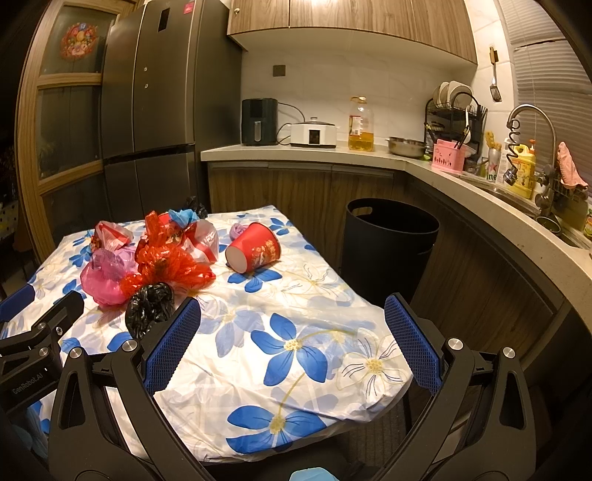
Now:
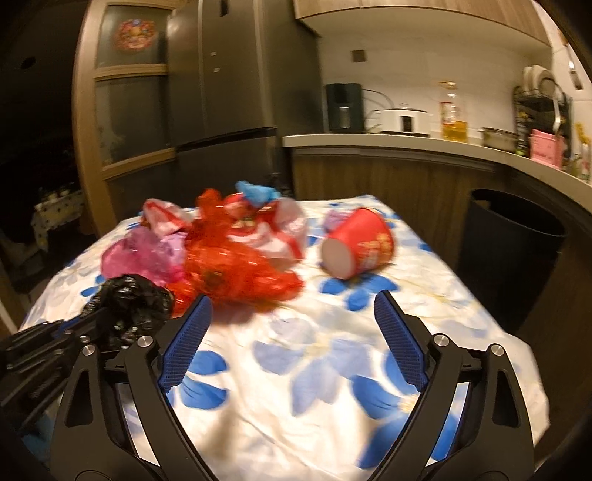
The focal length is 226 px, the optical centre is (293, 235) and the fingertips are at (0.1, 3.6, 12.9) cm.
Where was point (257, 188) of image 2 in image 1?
[181, 214]
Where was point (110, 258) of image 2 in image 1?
[86, 277]
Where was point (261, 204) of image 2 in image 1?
[185, 225]
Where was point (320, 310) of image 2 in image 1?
[229, 293]
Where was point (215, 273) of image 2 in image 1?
[161, 274]
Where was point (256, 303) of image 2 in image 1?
[187, 293]
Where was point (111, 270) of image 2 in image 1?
[89, 285]
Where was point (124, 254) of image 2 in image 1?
[94, 272]
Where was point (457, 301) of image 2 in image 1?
[328, 284]
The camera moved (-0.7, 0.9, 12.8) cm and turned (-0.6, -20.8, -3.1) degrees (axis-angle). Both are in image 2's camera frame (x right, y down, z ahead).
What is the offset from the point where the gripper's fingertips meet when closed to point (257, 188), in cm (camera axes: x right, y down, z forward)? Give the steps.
Same point in image 1: (181, 214)
Lens distortion: too large to triangulate
Estimated depth ~ 27.4 cm
Right of the camera = (x - centre x) * depth / focal length = (257 - 293) * 27.4 / 226 = -4.4 cm
Down from the camera = (y - centre y) * depth / focal length = (188 - 235) * 27.4 / 226 = -5.7 cm
Offset = (right, down, depth) - fingertips = (-4.4, -5.7, 27.4) - (0.1, 3.6, 12.9) = (-4.5, -9.3, 14.5) cm
Would closing now pinch that exact spot? no
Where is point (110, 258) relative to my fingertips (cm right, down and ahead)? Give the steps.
Same point in image 1: (86, 277)
Lens distortion: too large to triangulate
Estimated depth ~ 16.9 cm
Right of the camera ~ -18.1 cm
Down from the camera ~ 2.3 cm
Offset = (right, down, depth) - fingertips = (-18.1, 2.3, 16.9) - (0.1, 3.6, 12.9) = (-18.2, -1.3, 4.0) cm
Would closing now pinch that exact spot? no
